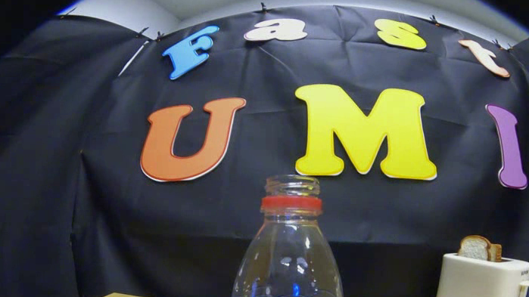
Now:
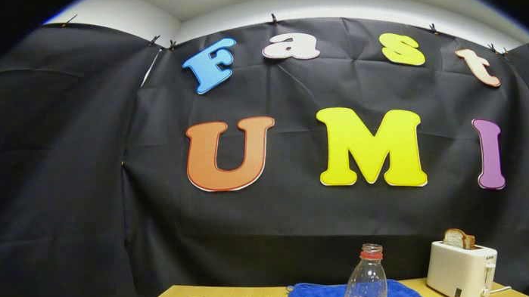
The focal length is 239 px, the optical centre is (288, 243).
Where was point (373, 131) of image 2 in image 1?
[366, 111]
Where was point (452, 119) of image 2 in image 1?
[462, 104]
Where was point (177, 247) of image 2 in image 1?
[124, 248]
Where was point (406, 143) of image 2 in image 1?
[408, 126]
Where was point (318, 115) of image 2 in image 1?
[298, 92]
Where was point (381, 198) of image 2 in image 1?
[376, 193]
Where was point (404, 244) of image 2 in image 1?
[405, 256]
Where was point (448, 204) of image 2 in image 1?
[463, 205]
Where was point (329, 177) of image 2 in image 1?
[307, 165]
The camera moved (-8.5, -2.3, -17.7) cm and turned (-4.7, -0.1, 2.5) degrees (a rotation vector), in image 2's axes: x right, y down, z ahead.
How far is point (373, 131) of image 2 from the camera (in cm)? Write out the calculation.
Match in image 1: (366, 111)
Lens distortion: too large to triangulate
Estimated depth ≈ 62.2 cm
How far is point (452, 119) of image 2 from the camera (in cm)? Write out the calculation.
Match in image 1: (462, 104)
Lens distortion: too large to triangulate
Estimated depth ≈ 58.3 cm
